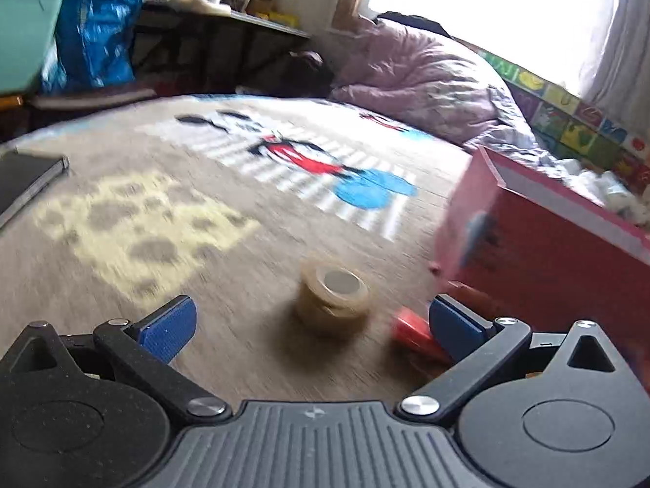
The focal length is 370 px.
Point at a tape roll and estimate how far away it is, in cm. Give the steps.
Position in the image: (334, 301)
Opposite edges: (299, 292), (370, 306)
Apparent size = √((370 - 299)² + (306 - 292)²) = 72 px
Real size ≈ 4.1 cm
Distance = focal length · real size / apparent size = 370 · 4.1 / 72 = 21.1 cm
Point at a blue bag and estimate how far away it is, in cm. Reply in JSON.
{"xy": [95, 25], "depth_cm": 80.1}
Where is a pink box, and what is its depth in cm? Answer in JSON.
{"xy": [517, 237], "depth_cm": 21.2}
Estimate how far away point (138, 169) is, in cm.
31.2
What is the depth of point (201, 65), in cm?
190.4
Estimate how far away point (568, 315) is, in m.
0.207
